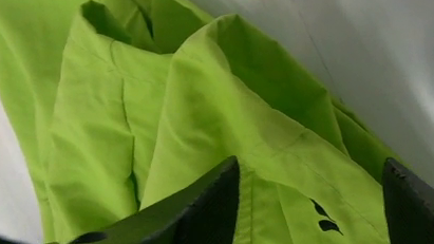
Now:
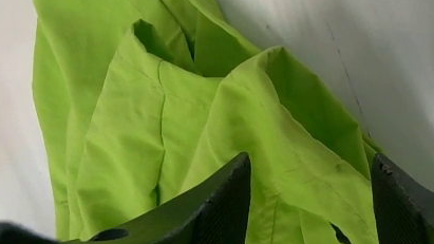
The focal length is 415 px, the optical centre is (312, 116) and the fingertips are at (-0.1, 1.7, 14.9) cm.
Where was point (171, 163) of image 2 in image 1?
[142, 148]
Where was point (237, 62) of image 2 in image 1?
[188, 35]
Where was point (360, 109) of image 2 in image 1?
[329, 74]
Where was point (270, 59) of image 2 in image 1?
[222, 28]
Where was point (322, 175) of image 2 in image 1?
[287, 146]
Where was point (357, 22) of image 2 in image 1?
out of view
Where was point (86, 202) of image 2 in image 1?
[61, 197]
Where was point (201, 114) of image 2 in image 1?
[163, 94]
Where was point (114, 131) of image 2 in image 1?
[77, 121]
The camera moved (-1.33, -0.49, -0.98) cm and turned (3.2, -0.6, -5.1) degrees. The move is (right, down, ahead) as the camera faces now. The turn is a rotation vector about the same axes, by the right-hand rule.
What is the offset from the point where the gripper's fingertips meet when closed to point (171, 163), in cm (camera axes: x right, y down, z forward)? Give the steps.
Match in image 1: (142, 148)
Lens distortion: small
With the camera's turn undone = (142, 148) rotated by (-3.2, 0.6, 5.1) degrees = (143, 156)
Shift in x = 143 - 171 = -28 px
Pixels from centre = 143 - 312 = -169 px
Depth = (focal length * move right - pixels from centre * move ahead) / shift = (415 * (-1.33) - (-169) * (-0.98)) / (-28) = (-551.95 - 165.62) / (-28) = -717.57 / (-28) = 25.6 cm
Right of the camera = (x - centre x) * depth / focal length = (171 - 312) * 25.6 / 415 = -8.7 cm
Down from the camera = (y - centre y) * depth / focal length = (163 - 116) * 25.6 / 415 = 2.9 cm
From the fingertips = (right, down, depth) - fingertips = (-8.7, 2.9, 25.6) - (-0.1, 1.7, 14.9) = (-8.6, 1.2, 10.7) cm
Between the fingers? no
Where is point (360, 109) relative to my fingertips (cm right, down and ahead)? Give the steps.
Match in image 1: (329, 74)
Lens distortion: small
With the camera's turn undone = (329, 74) rotated by (-3.2, 0.6, 5.1) degrees = (336, 99)
Shift in x = 336 - 360 = -24 px
Pixels from centre = 336 - 312 = 24 px
Depth = (focal length * move right - pixels from centre * move ahead) / shift = (415 * (-1.33) - 24 * (-0.98)) / (-24) = (-551.95 - (-23.52)) / (-24) = -528.43 / (-24) = 22.0 cm
Right of the camera = (x - centre x) * depth / focal length = (360 - 312) * 22.0 / 415 = 2.5 cm
Down from the camera = (y - centre y) * depth / focal length = (109 - 116) * 22.0 / 415 = -0.4 cm
From the fingertips = (right, down, depth) - fingertips = (2.5, -0.4, 22.0) - (-0.1, 1.7, 14.9) = (2.6, -2.1, 7.1) cm
Between the fingers? no
